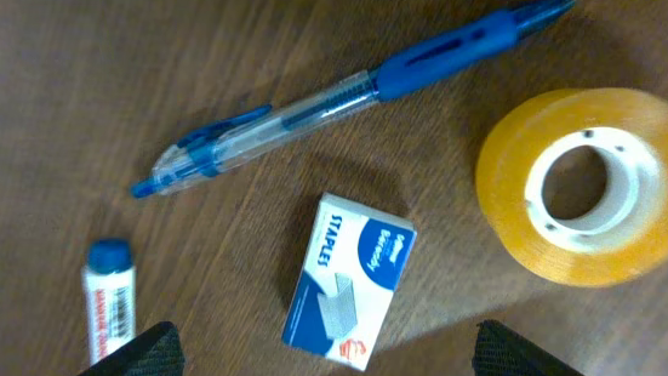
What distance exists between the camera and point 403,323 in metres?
0.143

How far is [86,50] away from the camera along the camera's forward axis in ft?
0.436

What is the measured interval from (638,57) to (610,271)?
6.3 centimetres

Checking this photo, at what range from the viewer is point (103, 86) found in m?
0.135

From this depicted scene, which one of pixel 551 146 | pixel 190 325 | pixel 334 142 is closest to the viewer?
pixel 551 146

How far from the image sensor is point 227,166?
0.129m

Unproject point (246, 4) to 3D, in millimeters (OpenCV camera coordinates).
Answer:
(-27, -57, 123)

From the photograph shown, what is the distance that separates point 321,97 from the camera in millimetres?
119

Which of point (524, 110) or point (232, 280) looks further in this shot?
point (232, 280)

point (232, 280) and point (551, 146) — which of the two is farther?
point (232, 280)

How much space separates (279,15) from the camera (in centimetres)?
12.3

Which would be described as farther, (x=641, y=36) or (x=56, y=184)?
(x=56, y=184)

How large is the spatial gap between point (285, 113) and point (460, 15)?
6.0cm

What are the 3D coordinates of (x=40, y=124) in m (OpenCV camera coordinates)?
(-0.106, -0.023, 0.141)

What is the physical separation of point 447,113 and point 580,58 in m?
0.041

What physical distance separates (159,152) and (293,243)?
57 mm

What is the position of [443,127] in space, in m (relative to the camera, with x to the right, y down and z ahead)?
(0.035, -0.019, 0.125)

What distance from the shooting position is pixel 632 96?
0.099 m

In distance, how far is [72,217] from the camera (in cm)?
14.8

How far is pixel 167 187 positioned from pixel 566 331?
14.8cm

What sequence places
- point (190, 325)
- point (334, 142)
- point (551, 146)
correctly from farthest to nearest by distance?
point (190, 325), point (334, 142), point (551, 146)

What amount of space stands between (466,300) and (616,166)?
63 mm

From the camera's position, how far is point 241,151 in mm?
127
